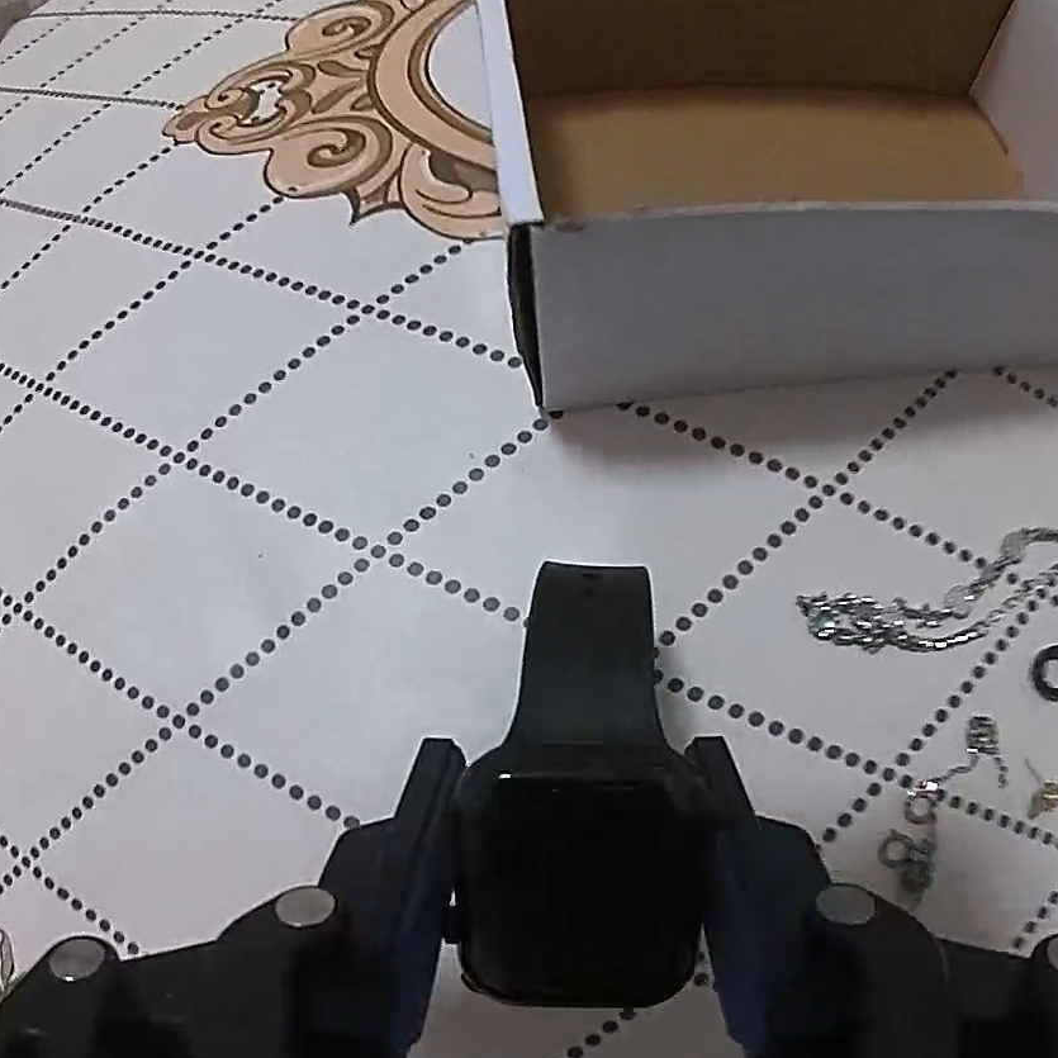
width of the black smartwatch	0.031 metres
closer: the white checked cloth or the black smartwatch	The black smartwatch
